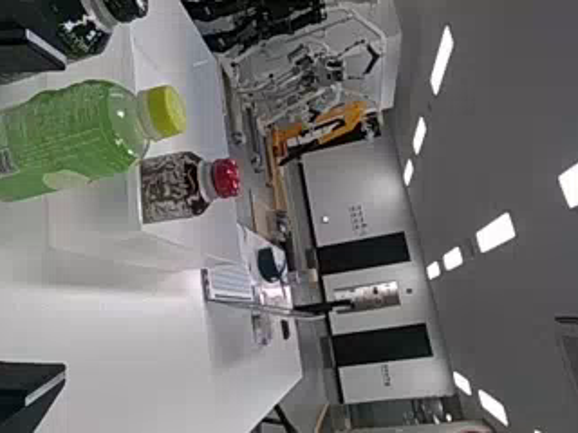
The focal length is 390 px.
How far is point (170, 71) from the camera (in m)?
0.626
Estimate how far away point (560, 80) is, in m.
2.914
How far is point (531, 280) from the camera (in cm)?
385.2
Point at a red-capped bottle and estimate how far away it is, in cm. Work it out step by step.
Position in the image: (185, 181)
Edge pixels: (184, 151), (194, 216)
Apparent size = √((194 - 184)² + (216 - 151)²) = 66 px
Real size ≈ 6.1 cm
Distance from the camera = focal length · real size / apparent size = 390 · 6.1 / 66 = 36.0 cm
